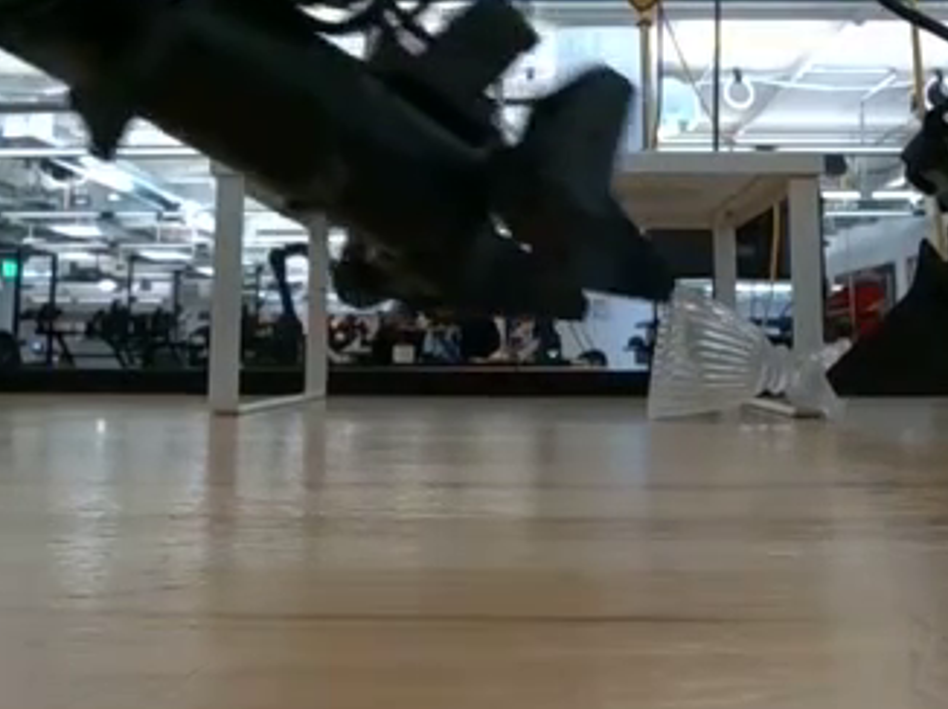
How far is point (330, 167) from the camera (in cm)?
31.8
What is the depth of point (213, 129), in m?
0.312
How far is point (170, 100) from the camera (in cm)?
30.5
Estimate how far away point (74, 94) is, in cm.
30.3
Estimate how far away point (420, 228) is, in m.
0.330
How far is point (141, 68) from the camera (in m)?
0.298
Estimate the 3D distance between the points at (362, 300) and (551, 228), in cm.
16.0
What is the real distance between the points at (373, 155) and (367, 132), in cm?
0.8
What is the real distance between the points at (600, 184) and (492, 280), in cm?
12.9
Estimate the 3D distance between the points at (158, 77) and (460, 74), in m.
0.104
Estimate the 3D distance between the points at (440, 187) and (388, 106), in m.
0.033
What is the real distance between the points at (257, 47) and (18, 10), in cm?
8.1
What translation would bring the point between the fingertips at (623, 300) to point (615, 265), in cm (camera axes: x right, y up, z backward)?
-0.9, 1.5, 5.0
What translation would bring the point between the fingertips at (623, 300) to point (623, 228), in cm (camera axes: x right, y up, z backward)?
-0.5, 2.9, 4.6
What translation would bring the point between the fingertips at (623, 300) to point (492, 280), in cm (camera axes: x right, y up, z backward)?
-5.5, 0.8, -0.7
